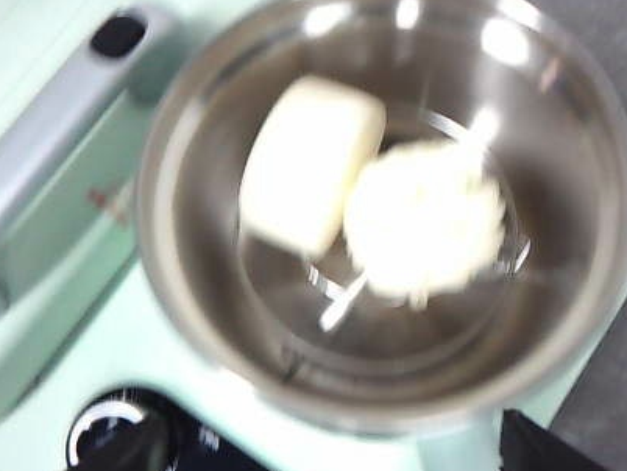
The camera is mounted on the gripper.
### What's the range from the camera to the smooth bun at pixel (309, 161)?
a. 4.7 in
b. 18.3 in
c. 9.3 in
c

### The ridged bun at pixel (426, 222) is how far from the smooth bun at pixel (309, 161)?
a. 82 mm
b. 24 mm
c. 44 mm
c

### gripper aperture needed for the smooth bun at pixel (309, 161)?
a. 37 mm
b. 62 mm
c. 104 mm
a

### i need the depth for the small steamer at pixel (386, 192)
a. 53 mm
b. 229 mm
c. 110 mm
b

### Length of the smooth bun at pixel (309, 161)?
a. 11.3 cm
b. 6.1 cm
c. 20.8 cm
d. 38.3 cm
b

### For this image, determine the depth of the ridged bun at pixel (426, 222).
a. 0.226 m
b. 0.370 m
a

